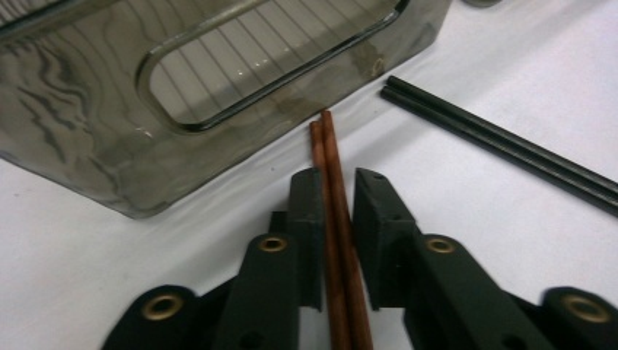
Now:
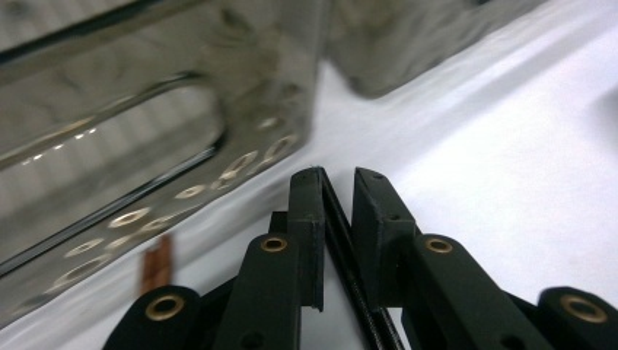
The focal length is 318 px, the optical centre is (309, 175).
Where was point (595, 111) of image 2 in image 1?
out of view
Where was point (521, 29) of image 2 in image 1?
out of view
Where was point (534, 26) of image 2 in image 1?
out of view
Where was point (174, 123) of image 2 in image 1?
[316, 31]
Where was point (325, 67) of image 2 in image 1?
out of view
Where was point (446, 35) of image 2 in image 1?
out of view
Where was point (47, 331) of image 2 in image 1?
[244, 182]
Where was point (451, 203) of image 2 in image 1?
[567, 86]
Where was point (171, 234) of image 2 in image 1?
[328, 113]
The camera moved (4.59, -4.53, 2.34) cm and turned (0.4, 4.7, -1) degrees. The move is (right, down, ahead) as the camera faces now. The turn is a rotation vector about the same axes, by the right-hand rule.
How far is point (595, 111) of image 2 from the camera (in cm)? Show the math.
In image 1: out of view, so can't triangulate
Depth by eye ~ 13.6 cm
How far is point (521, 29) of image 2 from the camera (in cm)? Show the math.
In image 1: out of view, so can't triangulate
Depth by eye ~ 15.3 cm
